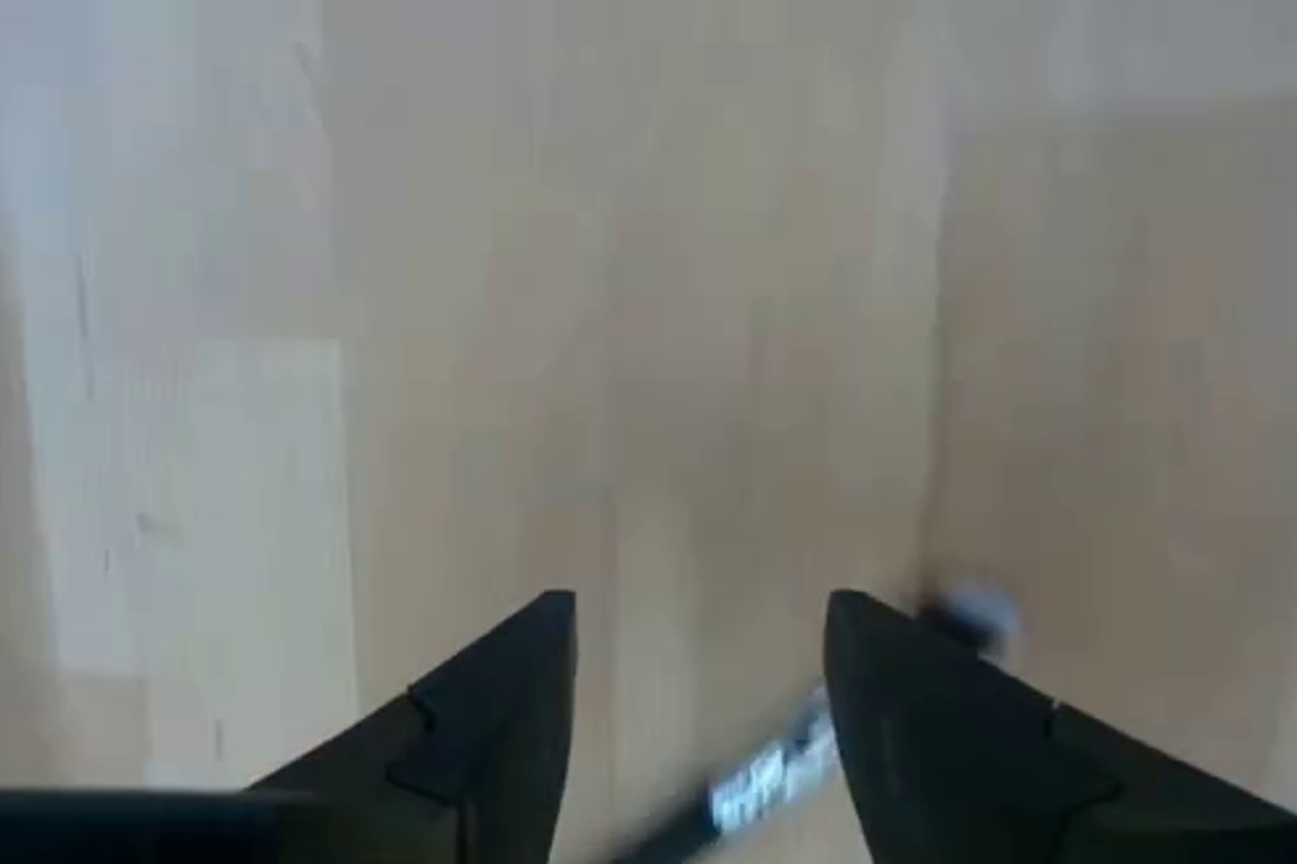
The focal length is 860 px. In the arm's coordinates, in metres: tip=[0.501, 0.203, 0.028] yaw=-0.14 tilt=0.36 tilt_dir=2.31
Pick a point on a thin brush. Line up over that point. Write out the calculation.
Thin brush: at (764, 783)
Going straight down, the gripper lands at: (727, 603)
Error right in the picture ≈ 0.006 m
Error up in the picture ≈ -0.027 m
Picture right, in the arm's axes = (cos(yaw), sin(yaw)) = (cos(-0.14), sin(-0.14)) = (0.990, -0.140)
Picture up, in the arm's axes = (-sin(yaw), cos(yaw)) = (0.140, 0.990)
Move = error right * picture right + error up * picture up = 0.006 * (0.990, -0.140) + (-0.027) * (0.140, 0.990) = (0.002, -0.028) m
New position = tip + move = (0.501, 0.203) + (0.002, -0.028) = (0.503, 0.175) m
Distance to move = sqrt(0.002^2 + (-0.028)^2) = 0.028 m
Lined up before moving (within 0.02 m)? 0.028 >= 0.02, so no
